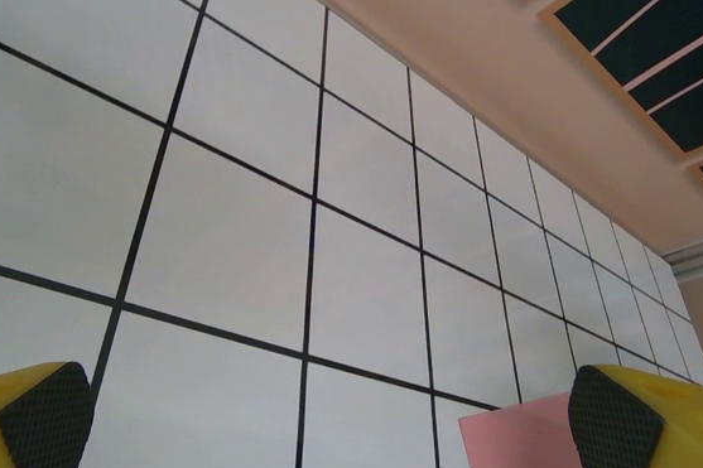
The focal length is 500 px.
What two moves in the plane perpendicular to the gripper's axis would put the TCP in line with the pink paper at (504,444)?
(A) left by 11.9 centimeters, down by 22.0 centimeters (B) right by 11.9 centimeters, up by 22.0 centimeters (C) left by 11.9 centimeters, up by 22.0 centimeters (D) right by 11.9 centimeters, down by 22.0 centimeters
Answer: (D)
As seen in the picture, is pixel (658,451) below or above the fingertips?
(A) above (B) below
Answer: (B)
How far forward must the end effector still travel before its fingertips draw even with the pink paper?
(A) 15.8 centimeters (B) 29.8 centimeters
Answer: (A)
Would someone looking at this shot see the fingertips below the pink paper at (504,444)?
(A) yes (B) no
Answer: (B)
